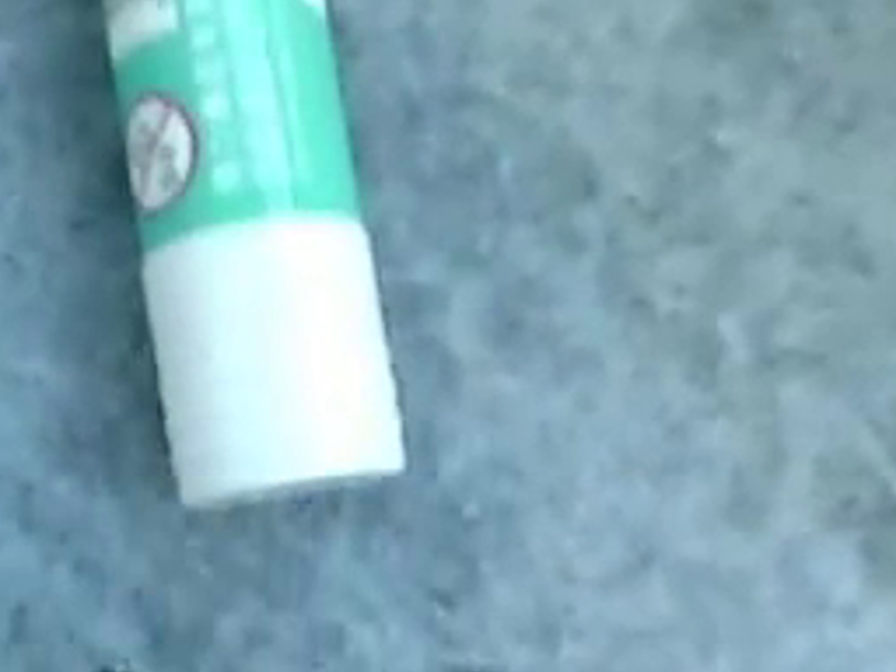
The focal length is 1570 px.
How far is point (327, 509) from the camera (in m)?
0.144
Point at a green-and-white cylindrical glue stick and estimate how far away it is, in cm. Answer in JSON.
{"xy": [215, 40], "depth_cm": 13.0}
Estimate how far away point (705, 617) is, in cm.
14.4
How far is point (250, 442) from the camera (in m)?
0.129
